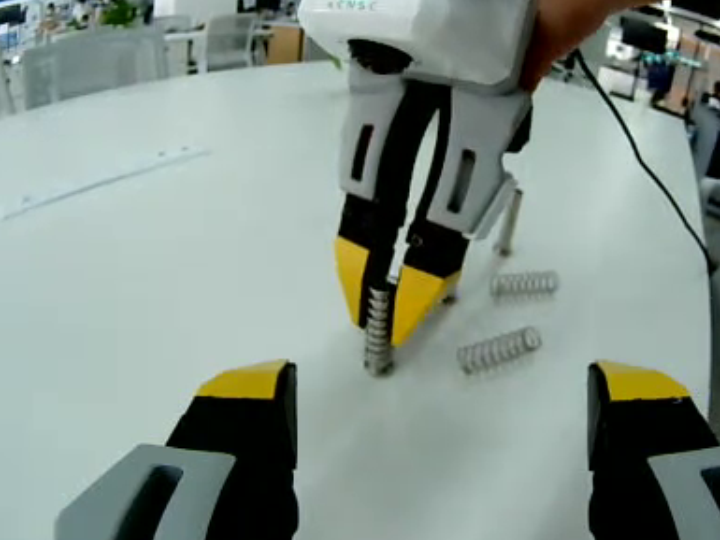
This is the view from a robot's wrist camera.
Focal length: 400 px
Would you say the surface at 638,131 is behind the surface at 651,62, depth-wise, from the camera's view? No
I'd like to know the distance between the surface at 201,185 and the surface at 591,142. Answer in cm. Answer in a sentence. That's roughly 70.2 cm.
which is deeper the surface at 520,243 or the surface at 543,462
Tell me briefly. Probably the surface at 520,243.
I want to know how far the surface at 201,185 is from the camera. Answer in cm. Tell me briefly. 39.5 cm, roughly.
Please determine how far apart the surface at 651,62 and the surface at 543,462 are. Answer in cm. Tell me briefly. Estimated: 505.9 cm.
